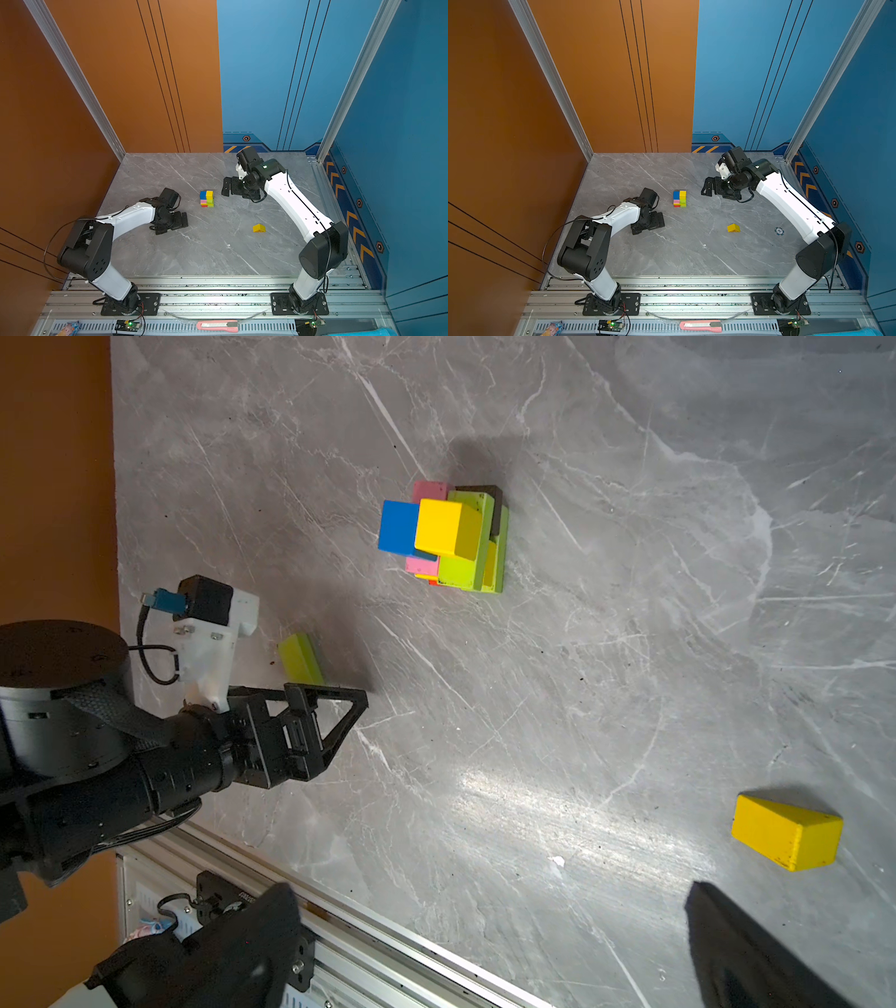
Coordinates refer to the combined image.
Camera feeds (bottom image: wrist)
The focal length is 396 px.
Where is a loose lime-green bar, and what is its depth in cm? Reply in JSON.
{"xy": [301, 657], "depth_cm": 38.9}
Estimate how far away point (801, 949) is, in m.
0.255
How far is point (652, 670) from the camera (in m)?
0.274
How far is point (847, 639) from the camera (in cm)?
22.9
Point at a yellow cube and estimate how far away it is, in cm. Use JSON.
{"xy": [446, 529], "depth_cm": 24.3}
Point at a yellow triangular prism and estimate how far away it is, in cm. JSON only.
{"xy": [787, 831], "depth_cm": 23.0}
